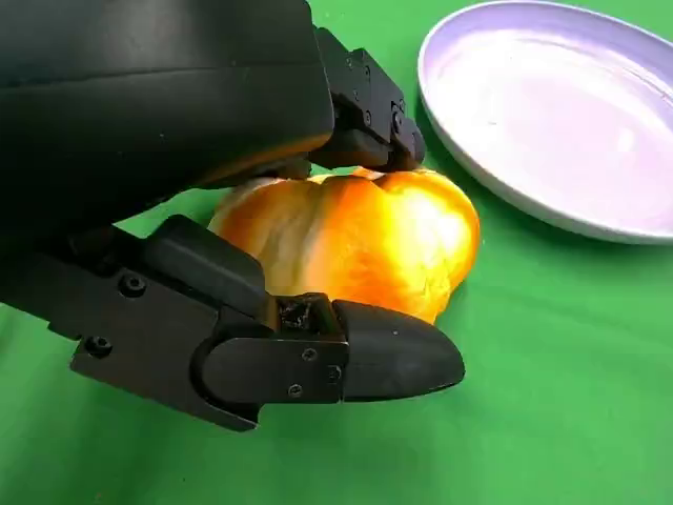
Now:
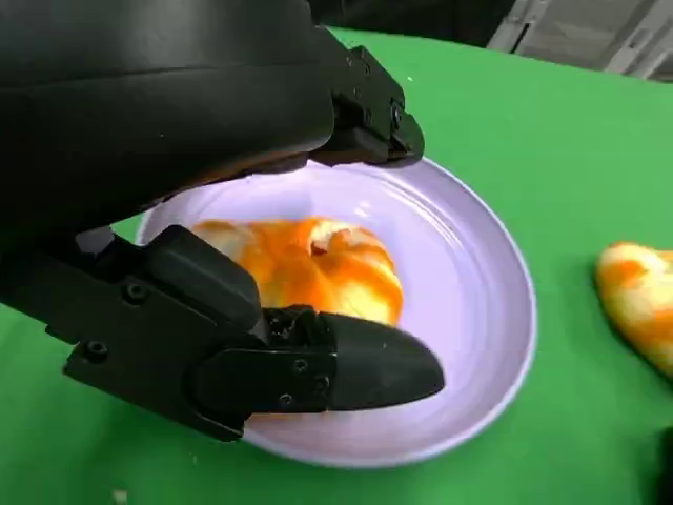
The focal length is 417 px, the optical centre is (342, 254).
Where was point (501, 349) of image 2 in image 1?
out of view
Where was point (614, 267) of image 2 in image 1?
out of view
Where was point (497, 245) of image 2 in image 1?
out of view
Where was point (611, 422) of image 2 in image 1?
out of view
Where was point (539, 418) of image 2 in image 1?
out of view
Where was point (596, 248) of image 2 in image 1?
out of view
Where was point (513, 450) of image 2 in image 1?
out of view
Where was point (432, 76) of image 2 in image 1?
out of view
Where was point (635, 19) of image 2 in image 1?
out of view
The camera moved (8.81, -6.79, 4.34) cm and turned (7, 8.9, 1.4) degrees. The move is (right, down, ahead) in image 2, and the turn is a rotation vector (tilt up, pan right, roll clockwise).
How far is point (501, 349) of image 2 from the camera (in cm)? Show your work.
Match in image 1: out of view, so can't triangulate
Depth ~ 19.9 cm
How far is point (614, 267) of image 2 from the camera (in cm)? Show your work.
Match in image 1: out of view, so can't triangulate
Depth ~ 24.7 cm
